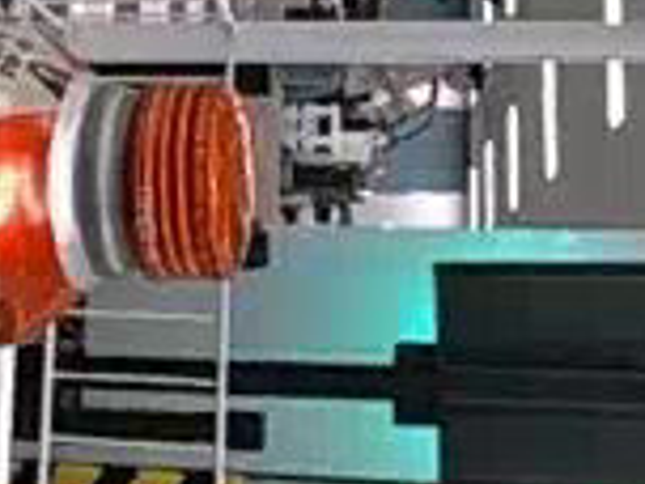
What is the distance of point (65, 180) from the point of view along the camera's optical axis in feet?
0.510

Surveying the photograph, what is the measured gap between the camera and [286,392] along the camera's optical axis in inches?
50.11

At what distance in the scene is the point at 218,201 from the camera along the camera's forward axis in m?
0.161

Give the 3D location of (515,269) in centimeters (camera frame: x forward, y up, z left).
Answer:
(136.3, -3.7, -27.0)

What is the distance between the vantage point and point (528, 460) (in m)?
1.331

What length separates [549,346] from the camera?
4.382 ft

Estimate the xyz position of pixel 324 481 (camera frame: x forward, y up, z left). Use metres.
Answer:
(2.007, -0.505, 0.003)

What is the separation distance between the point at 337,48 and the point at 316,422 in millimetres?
1712

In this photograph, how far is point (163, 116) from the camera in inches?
6.31

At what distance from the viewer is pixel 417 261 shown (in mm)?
1974

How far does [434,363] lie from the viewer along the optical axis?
1.299 meters

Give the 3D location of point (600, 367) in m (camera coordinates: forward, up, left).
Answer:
(1.323, -0.168, -0.373)

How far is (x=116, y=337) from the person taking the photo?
6.671 feet
